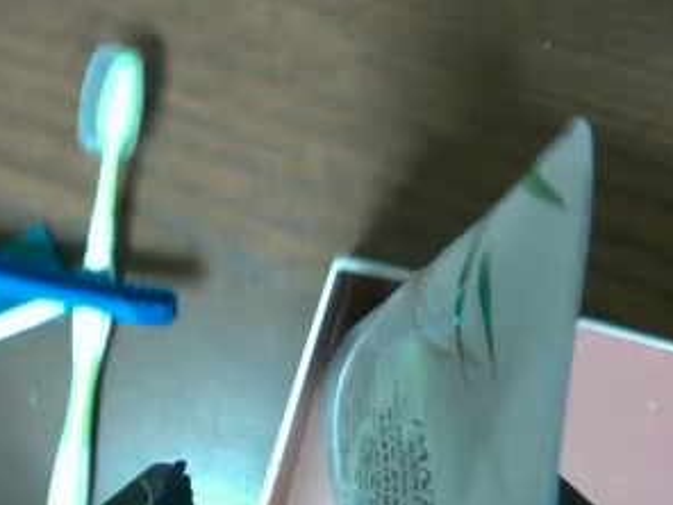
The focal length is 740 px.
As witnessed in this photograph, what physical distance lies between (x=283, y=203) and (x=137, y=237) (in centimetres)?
5.5

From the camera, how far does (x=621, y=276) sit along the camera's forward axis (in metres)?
0.262

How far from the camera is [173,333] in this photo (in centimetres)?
27.0

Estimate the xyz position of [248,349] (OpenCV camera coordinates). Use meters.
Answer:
(-0.032, 0.035, 0.269)

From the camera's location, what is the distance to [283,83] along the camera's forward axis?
0.271 metres

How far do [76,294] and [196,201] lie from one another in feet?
0.176

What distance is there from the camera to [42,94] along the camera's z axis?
275 millimetres

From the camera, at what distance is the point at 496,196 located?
26.5 cm

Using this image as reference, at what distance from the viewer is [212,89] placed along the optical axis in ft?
0.894

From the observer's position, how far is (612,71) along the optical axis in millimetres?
264

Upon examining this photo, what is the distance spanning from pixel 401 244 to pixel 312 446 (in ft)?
0.258

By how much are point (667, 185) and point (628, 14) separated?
63 millimetres

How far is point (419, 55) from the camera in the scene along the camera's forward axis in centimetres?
26.9

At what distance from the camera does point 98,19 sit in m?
0.275

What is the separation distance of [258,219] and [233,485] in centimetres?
9.7

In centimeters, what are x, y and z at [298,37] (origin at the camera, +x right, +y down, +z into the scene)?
(-1.4, -7.9, 27.1)

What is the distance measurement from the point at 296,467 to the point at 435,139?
127 mm

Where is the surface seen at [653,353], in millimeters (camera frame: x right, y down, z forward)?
(113, 36, 259)
